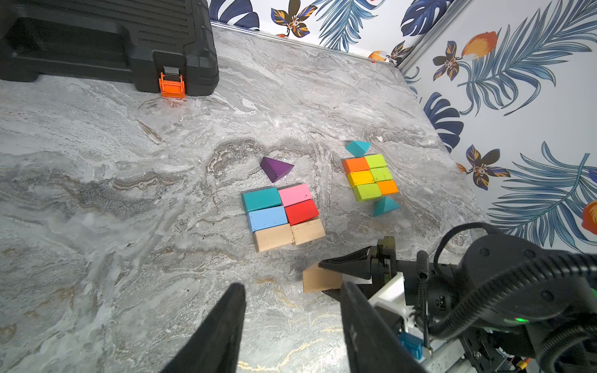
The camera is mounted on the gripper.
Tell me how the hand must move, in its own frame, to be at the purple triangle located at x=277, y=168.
30 mm left; 71 mm down; 285 mm forward
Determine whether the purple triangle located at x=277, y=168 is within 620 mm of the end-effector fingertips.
Yes
